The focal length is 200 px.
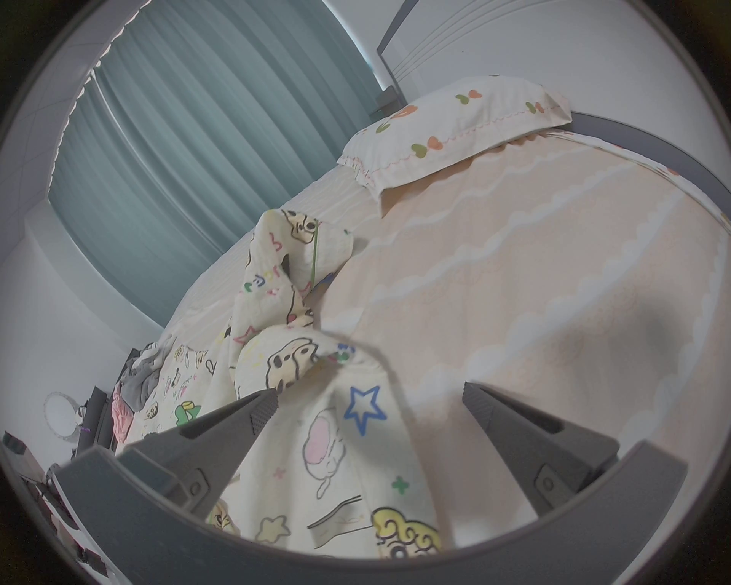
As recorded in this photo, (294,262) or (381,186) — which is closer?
(294,262)

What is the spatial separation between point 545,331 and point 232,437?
14.7 centimetres

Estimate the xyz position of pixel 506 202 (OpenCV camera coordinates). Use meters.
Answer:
(0.132, -0.085, 0.150)

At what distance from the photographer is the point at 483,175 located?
0.646 ft

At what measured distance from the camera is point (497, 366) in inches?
3.25

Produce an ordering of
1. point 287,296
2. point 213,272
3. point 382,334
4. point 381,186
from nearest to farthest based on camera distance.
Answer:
point 382,334 < point 287,296 < point 381,186 < point 213,272

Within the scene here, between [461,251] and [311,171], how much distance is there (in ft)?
4.458

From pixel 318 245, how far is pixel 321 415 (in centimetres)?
15.2

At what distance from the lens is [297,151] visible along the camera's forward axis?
1063mm

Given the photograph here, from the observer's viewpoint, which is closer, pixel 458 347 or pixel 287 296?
pixel 458 347

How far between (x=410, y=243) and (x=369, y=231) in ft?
0.224

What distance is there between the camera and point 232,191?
3.697ft

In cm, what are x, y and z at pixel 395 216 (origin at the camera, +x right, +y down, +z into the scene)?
(3.6, -9.3, 22.7)

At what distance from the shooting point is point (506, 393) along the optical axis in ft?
0.238

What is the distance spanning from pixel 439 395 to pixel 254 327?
141 mm

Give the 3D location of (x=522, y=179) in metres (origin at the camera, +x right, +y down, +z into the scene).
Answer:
(0.170, -0.124, 0.158)

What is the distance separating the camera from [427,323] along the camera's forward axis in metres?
0.118

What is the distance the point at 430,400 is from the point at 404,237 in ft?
0.491

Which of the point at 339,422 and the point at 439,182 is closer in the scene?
the point at 339,422

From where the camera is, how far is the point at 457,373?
0.091 metres

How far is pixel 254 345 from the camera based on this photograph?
0.437ft

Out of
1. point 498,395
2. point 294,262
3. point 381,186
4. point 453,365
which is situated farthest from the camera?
point 381,186

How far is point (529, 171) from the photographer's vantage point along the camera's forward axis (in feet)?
0.522
